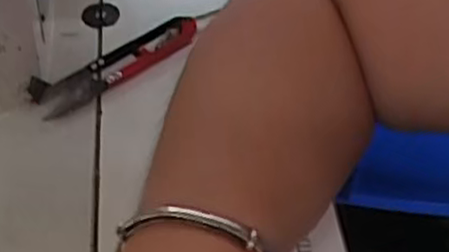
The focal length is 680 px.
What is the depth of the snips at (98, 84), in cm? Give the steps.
Edge pixels: (42, 118), (197, 29)
Real span ≈ 9.9 cm
Span in the image = √((197 - 42)² + (118 - 29)²) = 179 px
Depth = focal length × real span / span in the image = 680 × 9.9 / 179 = 37.6 cm
